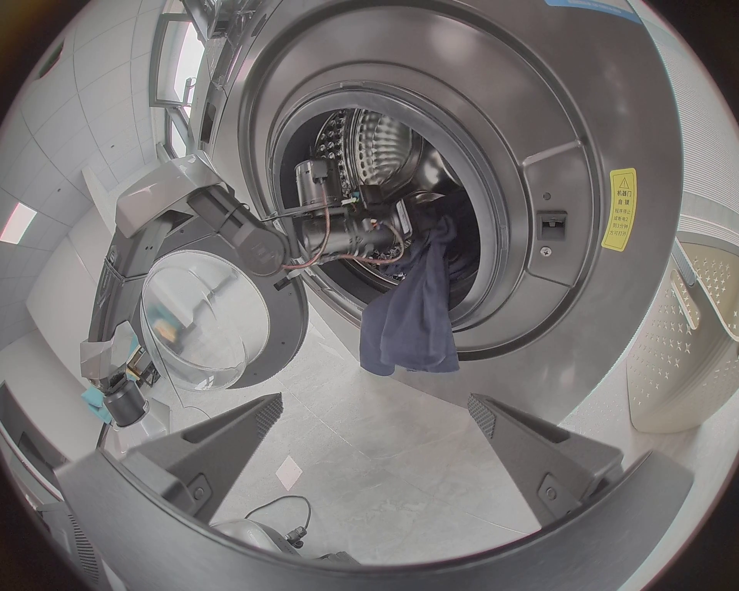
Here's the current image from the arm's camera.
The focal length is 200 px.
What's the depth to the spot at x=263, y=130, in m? 0.189 m from the camera.
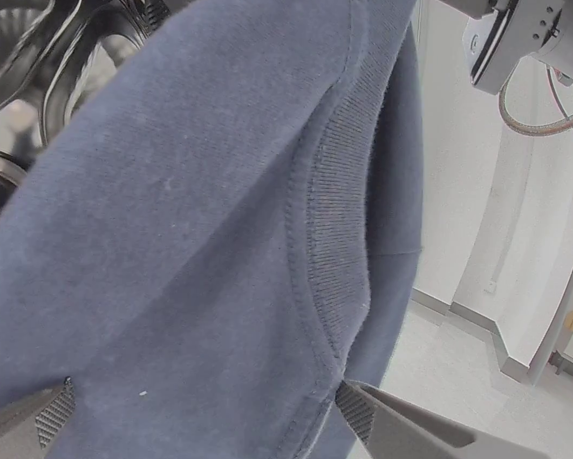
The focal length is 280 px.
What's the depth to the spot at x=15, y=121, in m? 0.236 m from the camera.
